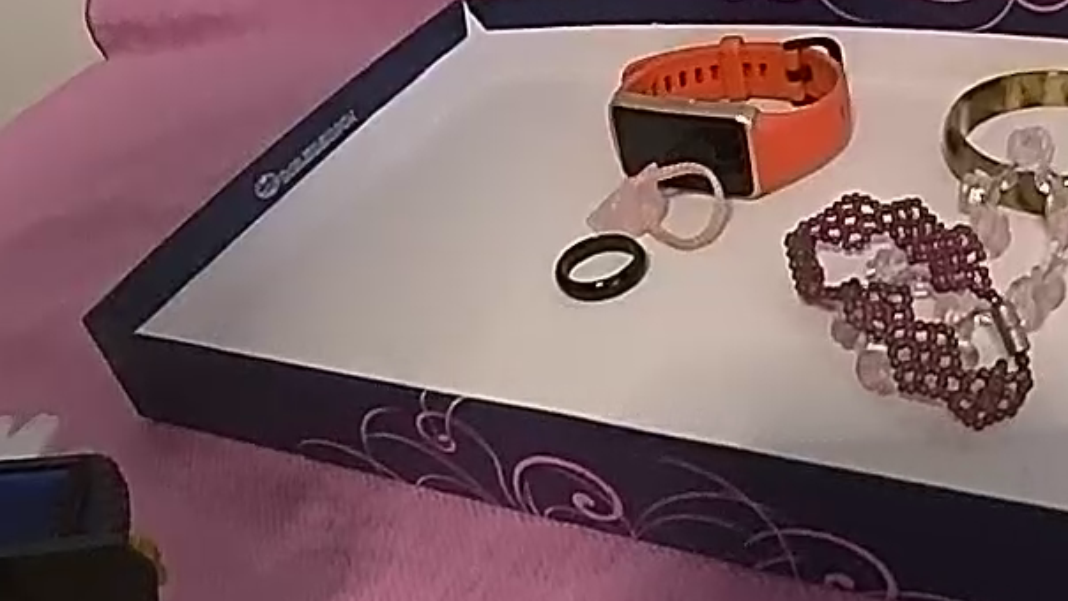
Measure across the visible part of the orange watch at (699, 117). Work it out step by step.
Physical size ≈ 6.3 cm
Opposite edges: (610, 117), (851, 117)
Apparent size = 851 - 610 = 241 px
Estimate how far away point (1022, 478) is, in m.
0.18
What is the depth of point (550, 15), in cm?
34.4
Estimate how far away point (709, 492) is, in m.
0.18
